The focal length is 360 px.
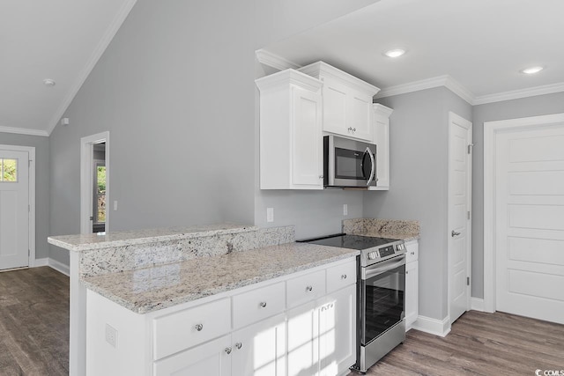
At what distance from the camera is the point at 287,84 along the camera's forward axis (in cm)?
257

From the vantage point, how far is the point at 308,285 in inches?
86.7

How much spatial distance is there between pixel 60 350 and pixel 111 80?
3.19 meters

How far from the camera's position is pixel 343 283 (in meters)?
2.50

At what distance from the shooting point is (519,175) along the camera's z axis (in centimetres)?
385

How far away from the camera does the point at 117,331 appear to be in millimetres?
1604

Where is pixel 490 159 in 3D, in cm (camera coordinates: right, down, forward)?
(233, -31, 398)

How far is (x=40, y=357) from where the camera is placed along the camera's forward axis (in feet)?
9.25

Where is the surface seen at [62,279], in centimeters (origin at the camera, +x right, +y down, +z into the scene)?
(-323, 135, 523)

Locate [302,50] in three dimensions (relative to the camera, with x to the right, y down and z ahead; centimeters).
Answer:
(16, -106, 273)

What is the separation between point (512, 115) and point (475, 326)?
7.39 ft

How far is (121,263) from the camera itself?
6.52ft

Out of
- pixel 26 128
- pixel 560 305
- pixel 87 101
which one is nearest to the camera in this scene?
pixel 560 305

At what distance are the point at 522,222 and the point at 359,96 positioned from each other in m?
2.32

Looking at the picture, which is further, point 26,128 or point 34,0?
point 26,128

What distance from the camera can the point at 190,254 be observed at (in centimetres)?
231

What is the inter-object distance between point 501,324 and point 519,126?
6.80ft

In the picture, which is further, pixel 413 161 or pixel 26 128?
pixel 26 128

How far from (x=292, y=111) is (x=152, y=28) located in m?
2.28

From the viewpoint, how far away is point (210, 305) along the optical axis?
1643 millimetres

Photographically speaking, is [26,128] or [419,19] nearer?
[419,19]

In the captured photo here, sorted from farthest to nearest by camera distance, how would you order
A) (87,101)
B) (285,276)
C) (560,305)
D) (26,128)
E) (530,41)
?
(26,128) → (87,101) → (560,305) → (530,41) → (285,276)

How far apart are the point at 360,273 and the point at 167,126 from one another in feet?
7.94
